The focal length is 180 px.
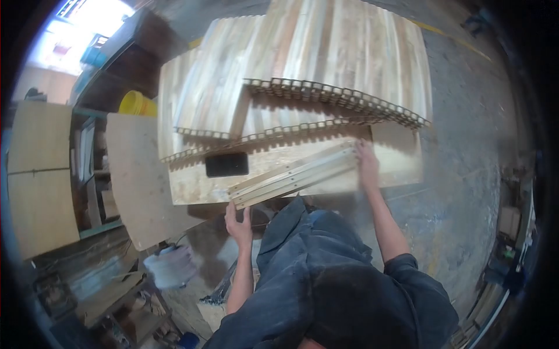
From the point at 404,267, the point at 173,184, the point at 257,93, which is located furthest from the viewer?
the point at 173,184

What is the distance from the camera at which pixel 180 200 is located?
64.5cm

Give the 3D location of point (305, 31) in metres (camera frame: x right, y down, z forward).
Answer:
(0.086, -0.422, 0.354)

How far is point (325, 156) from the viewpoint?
1.778 ft

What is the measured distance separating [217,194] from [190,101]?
33.2 cm

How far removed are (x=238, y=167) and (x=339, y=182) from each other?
34.2 centimetres

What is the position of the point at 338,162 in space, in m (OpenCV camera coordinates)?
(0.203, -0.066, 0.537)

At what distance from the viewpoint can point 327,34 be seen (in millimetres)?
348

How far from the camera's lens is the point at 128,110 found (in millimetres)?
1294

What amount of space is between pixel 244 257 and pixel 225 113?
0.408 meters

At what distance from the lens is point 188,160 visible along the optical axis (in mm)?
614

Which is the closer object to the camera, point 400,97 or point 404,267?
point 404,267

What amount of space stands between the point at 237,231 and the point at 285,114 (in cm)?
37.6

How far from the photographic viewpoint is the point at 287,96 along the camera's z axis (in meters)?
0.466

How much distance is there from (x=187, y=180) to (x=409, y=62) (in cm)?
87.4

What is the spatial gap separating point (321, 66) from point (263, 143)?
0.990 ft

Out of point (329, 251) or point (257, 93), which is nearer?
point (329, 251)

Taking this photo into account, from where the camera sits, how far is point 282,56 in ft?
1.221

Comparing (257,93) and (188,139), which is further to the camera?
(188,139)

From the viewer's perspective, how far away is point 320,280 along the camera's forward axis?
0.808ft

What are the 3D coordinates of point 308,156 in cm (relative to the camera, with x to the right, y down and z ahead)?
(10.9, -8.8, 55.5)

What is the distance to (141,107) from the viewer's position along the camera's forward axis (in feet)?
4.243

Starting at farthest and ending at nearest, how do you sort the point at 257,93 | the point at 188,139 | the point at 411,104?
1. the point at 188,139
2. the point at 257,93
3. the point at 411,104
